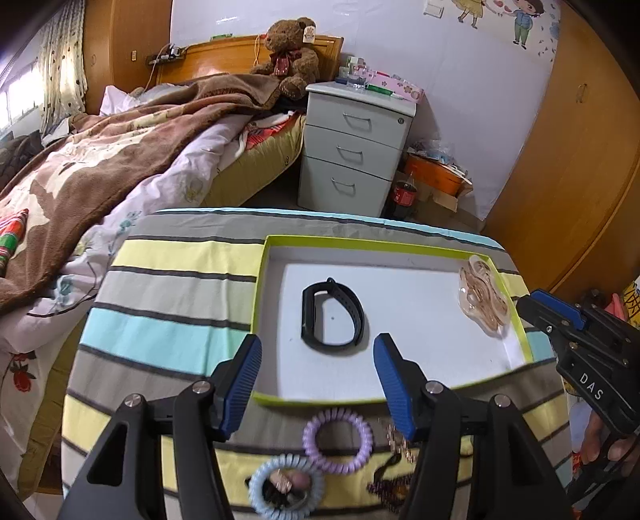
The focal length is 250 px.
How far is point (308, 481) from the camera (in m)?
0.126
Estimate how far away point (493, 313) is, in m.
0.212
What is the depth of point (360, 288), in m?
0.245
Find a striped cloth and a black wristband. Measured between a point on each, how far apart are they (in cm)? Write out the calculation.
Striped cloth: at (172, 311), depth ≈ 20.1 cm
Black wristband: at (339, 291), depth ≈ 21.9 cm
Difference in the image plane ≈ 15.7 cm
Depth difference = 21.9 - 20.1 = 1.8 cm
Total distance = sqrt(difference in the image plane^2 + depth difference^2) = sqrt(15.7^2 + 1.8^2) = 15.8 cm
